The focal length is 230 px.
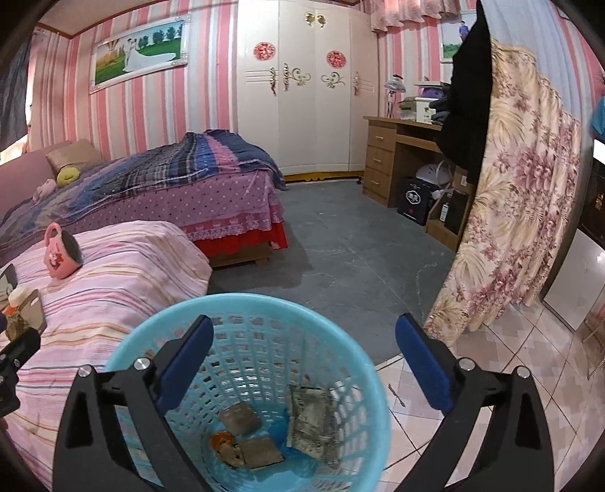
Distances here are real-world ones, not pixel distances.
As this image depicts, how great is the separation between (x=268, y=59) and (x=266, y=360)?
2.39m

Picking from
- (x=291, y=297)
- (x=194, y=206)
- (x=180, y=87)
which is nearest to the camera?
(x=194, y=206)

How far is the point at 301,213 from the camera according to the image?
1.71 m

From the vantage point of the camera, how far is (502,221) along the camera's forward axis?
407mm

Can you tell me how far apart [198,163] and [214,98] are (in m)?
1.98

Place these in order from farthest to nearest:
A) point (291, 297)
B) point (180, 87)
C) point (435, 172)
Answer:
point (180, 87)
point (435, 172)
point (291, 297)

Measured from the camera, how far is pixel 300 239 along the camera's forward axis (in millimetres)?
1380

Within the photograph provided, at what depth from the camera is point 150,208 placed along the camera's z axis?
2.513 feet

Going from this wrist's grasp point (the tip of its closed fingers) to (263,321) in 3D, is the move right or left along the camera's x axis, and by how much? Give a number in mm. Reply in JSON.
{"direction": "left", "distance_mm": 44}

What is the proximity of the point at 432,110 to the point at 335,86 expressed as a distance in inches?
43.28

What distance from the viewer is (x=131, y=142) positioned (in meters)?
2.00

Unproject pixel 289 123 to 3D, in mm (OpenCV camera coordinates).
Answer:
(-134, -1232, 2071)

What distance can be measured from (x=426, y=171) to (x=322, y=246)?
1.08 metres

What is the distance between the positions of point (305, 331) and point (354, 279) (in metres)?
0.87

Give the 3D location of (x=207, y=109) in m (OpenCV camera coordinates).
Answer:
(-1.108, -1.613, 2.200)

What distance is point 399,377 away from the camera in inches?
24.45

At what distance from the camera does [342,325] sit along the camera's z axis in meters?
0.82

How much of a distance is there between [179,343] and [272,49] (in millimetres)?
2477

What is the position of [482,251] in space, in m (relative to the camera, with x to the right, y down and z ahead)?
(0.463, 0.009, 0.472)

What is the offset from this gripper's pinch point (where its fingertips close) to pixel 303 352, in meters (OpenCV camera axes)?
(0.000, 0.078, 0.109)

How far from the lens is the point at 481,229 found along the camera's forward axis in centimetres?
46.0

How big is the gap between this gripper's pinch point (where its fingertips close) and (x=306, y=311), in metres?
0.10

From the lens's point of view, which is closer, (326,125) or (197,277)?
(197,277)

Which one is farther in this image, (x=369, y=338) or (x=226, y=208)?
(x=226, y=208)

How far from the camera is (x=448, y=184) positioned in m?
1.35

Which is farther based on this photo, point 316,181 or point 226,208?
point 316,181

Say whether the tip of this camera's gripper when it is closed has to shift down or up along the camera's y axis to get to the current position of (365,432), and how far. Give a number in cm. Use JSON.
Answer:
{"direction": "down", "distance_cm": 10.6}
